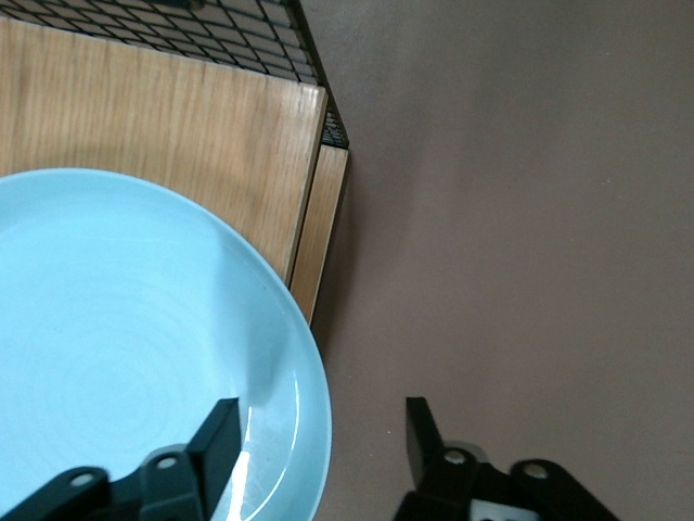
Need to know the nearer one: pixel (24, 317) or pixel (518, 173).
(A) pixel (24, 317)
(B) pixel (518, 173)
A

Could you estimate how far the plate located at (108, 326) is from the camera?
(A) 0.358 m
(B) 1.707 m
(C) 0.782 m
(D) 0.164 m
D

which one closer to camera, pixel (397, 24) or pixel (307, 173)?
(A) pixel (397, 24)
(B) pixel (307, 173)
B

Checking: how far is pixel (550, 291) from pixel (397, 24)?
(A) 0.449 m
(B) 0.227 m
B

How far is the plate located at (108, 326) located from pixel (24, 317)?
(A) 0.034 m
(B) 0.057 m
A

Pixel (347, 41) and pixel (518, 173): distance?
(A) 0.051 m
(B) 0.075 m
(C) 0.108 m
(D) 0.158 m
D

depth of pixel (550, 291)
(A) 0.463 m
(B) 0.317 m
B

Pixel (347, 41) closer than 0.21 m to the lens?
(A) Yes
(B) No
B

